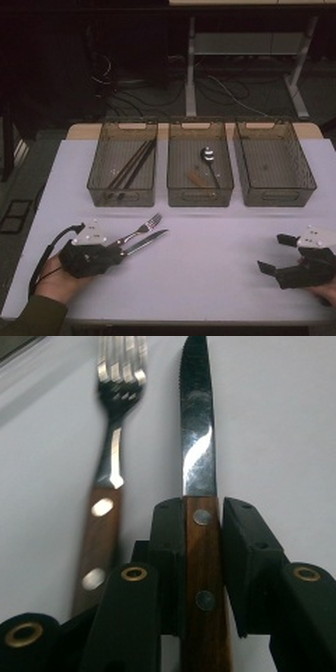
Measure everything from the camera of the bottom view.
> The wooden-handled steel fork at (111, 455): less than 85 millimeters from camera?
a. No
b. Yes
a. No
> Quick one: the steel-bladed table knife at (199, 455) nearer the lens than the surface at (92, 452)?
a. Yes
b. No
a. Yes
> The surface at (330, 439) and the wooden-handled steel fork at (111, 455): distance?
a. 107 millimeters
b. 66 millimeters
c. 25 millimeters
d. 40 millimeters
a. 107 millimeters
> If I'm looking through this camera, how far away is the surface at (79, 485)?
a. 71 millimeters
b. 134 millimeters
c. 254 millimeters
b. 134 millimeters
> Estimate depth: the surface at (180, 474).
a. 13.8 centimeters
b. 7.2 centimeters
a. 13.8 centimeters
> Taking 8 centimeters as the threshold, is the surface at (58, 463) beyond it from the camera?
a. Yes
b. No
a. Yes
